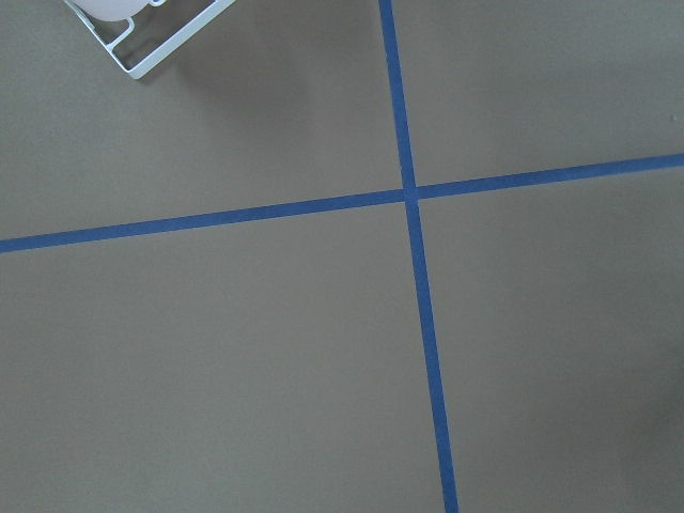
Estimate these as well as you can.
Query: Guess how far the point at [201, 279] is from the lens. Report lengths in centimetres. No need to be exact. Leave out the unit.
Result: 38
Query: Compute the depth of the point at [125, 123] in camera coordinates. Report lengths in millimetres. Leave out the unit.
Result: 392
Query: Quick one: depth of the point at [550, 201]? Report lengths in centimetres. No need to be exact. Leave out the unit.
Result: 38
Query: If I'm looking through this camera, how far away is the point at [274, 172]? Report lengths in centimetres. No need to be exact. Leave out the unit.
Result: 39
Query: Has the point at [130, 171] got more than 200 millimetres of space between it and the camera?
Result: yes
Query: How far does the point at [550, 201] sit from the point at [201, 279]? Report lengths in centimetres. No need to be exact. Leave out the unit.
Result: 27
